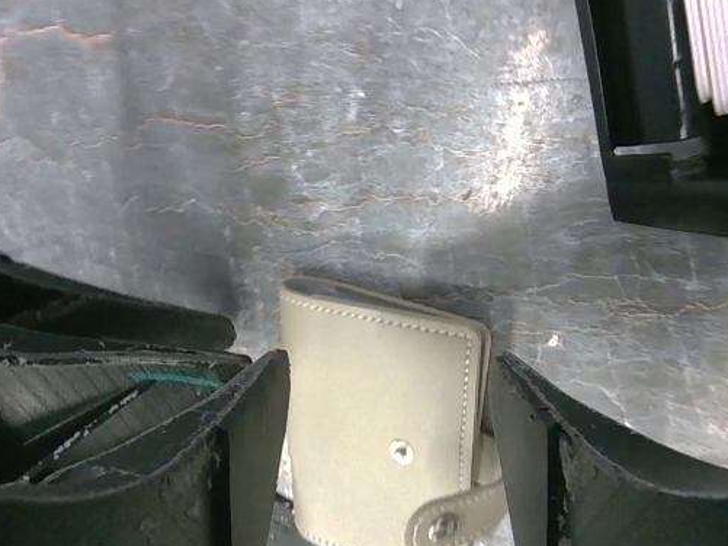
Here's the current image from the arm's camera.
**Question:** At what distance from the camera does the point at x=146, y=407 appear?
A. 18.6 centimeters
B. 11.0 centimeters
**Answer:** A. 18.6 centimeters

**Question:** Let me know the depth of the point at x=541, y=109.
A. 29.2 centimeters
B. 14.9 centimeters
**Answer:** B. 14.9 centimeters

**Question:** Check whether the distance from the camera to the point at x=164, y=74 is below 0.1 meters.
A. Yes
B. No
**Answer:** B. No

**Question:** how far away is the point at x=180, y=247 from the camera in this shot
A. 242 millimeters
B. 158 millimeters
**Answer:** A. 242 millimeters

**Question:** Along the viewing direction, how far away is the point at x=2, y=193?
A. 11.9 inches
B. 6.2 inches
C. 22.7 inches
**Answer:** A. 11.9 inches

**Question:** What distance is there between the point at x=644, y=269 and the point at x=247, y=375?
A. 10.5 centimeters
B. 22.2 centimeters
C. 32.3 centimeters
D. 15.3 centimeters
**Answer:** A. 10.5 centimeters

